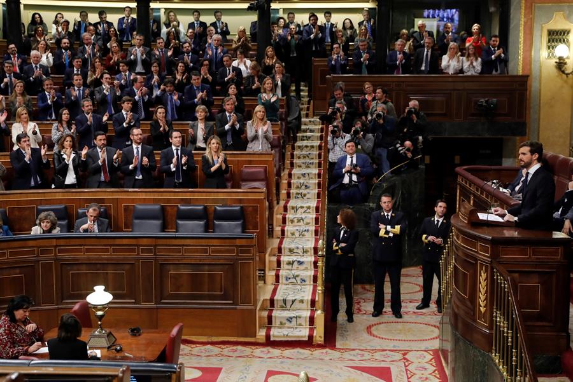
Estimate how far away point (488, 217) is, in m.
5.73
